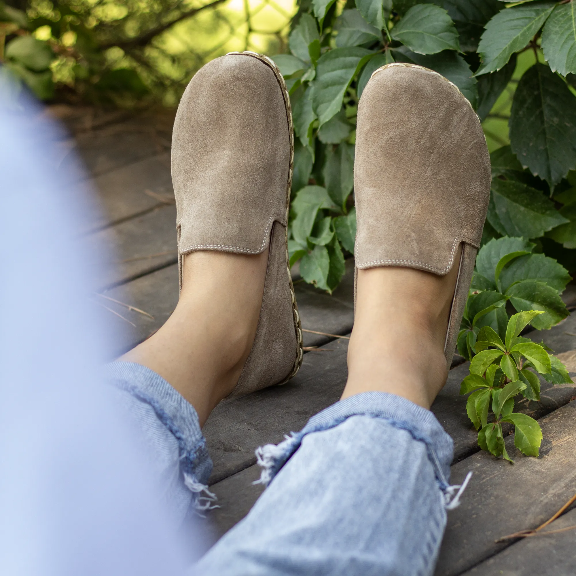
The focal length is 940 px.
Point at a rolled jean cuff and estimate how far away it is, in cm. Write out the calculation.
Pixel: (369, 409)
Opposite edges: (257, 448), (442, 428)
Size in pixels = √((442 - 257)² + (448 - 428)²) = 186 px
True size ≈ 11.3 cm
Distance from the camera = focal length · true size / size in pixels = 940 · 11.3 / 186 = 57.1 cm
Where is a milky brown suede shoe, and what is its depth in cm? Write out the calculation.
Pixel: (240, 192)
Opposite edges: (222, 56), (270, 383)
Size in pixels = √((270 - 222)² + (383 - 56)²) = 331 px
True size ≈ 27.1 cm
Distance from the camera = focal length · true size / size in pixels = 940 · 27.1 / 331 = 77.0 cm
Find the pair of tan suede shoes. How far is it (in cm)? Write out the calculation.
Pixel: (388, 185)
Opposite edges: (174, 185), (489, 185)
Size in pixels = 489 - 174 = 315 px
True size ≈ 24.9 cm
Distance from the camera = focal length · true size / size in pixels = 940 · 24.9 / 315 = 74.3 cm
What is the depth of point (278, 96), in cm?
78.1
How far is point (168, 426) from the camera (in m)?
0.586
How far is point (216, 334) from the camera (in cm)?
68.2
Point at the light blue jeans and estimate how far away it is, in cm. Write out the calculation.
Pixel: (312, 482)
Opposite edges: (145, 439), (444, 511)
Size in pixels = √((444 - 145)² + (511 - 439)²) = 308 px
True size ≈ 17.6 cm
Distance from the camera = focal length · true size / size in pixels = 940 · 17.6 / 308 = 53.7 cm
